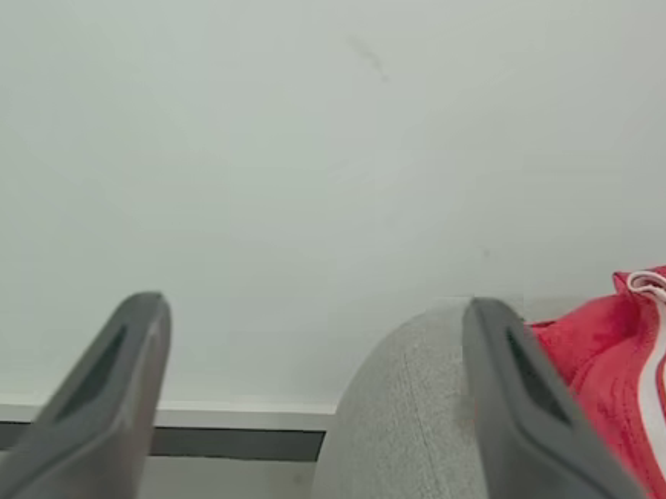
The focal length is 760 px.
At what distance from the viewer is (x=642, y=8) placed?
0.614m

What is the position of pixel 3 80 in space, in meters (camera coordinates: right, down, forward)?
(-0.271, -0.139, 0.607)

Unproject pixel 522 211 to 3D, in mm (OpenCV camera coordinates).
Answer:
(172, -35, 690)

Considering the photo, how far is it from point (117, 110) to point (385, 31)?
0.759 ft

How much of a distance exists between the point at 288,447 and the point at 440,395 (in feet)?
1.441

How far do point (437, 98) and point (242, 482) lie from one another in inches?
17.04

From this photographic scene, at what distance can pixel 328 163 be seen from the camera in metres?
0.656

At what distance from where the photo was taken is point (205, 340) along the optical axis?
2.391 ft

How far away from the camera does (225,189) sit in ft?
2.168

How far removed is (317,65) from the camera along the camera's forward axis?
61.8 cm

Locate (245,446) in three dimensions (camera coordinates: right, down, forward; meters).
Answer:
(-0.095, 0.208, 0.785)

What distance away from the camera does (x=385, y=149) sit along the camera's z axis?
0.654m

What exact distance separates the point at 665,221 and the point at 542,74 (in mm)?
195

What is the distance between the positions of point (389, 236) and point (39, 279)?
1.075 feet

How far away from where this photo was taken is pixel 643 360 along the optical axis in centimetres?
30.9

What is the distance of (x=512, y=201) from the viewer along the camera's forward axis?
0.684 metres

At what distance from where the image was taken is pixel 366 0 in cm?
59.9
